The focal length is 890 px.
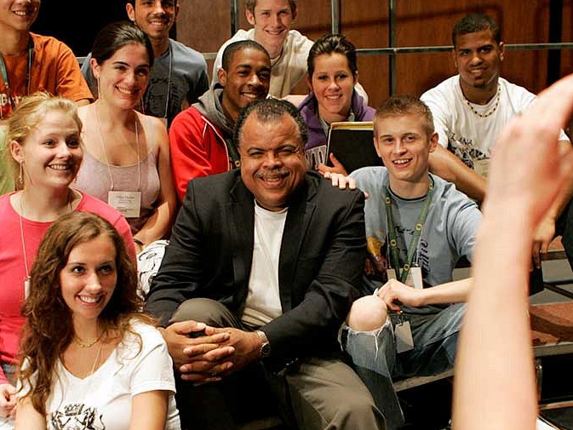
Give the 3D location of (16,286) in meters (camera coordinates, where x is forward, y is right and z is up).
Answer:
(2.44, -0.72, -0.19)

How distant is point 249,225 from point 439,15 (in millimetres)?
2840

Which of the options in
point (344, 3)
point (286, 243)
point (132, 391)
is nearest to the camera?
point (132, 391)

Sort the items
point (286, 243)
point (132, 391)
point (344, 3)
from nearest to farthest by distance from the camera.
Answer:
point (132, 391) < point (286, 243) < point (344, 3)

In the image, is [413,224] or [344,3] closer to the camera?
[413,224]

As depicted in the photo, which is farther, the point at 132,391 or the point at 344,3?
the point at 344,3

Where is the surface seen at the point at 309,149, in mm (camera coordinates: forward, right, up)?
(3304, 86, 244)

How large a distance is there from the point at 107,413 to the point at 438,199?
128 cm

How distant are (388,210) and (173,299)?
76 cm

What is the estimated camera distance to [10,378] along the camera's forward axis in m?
2.40

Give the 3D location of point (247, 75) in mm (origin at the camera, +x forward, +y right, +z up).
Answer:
(3207, -140, 503)

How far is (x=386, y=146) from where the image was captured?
2838 millimetres

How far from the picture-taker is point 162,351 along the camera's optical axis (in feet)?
7.06

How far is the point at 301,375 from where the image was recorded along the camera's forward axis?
2.48 metres

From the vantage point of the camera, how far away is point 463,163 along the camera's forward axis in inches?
129

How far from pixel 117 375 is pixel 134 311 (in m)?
0.20

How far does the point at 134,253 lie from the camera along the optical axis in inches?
95.2

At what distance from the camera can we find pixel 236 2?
371 centimetres

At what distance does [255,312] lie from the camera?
8.65 ft

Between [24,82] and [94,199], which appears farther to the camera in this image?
[24,82]

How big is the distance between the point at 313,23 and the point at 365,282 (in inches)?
96.1

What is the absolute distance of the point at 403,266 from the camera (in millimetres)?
2815

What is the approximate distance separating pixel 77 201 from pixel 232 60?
92cm
